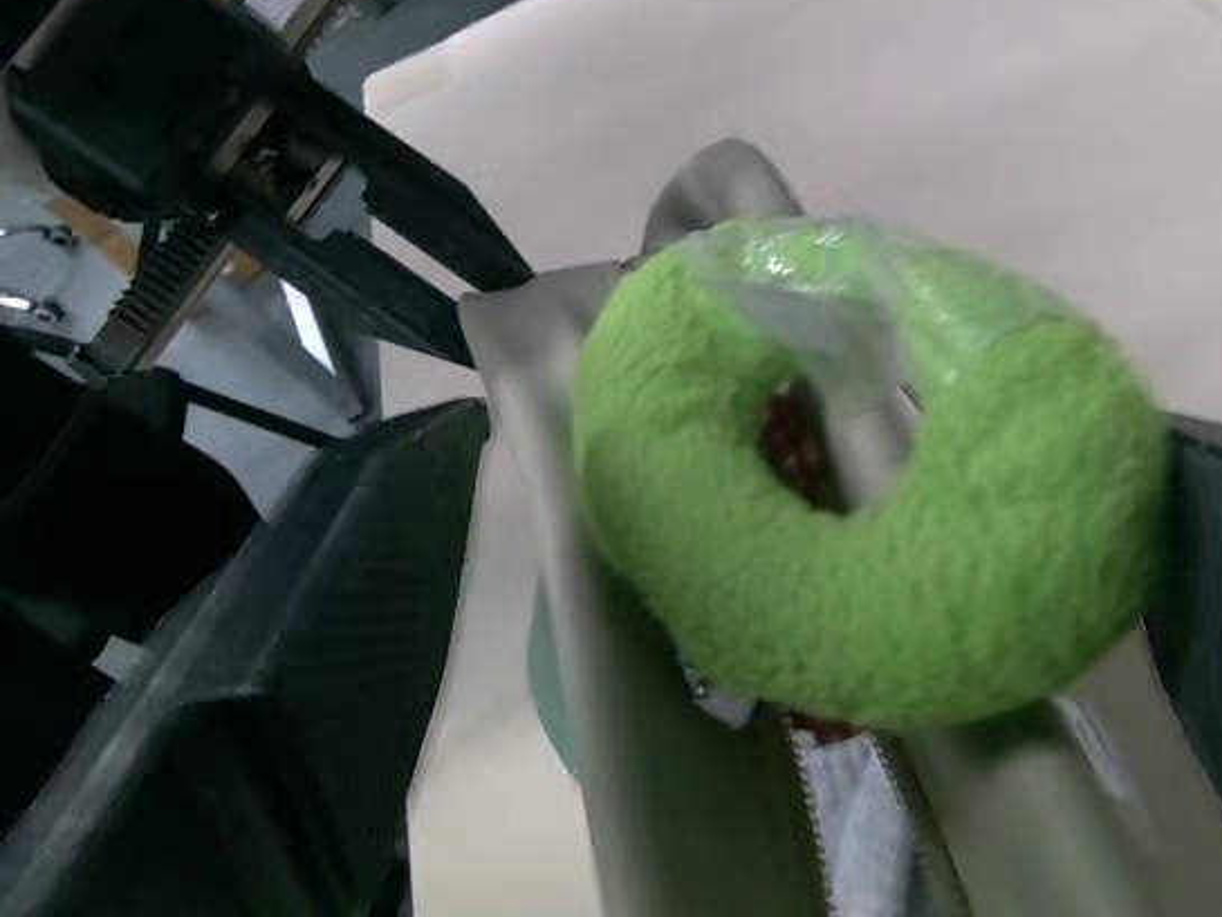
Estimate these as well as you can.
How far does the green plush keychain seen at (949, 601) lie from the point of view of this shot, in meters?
0.079

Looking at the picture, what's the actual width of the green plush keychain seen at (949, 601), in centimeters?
6.2

